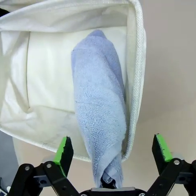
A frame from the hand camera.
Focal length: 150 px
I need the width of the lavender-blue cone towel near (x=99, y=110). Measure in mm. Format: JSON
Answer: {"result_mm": 59}
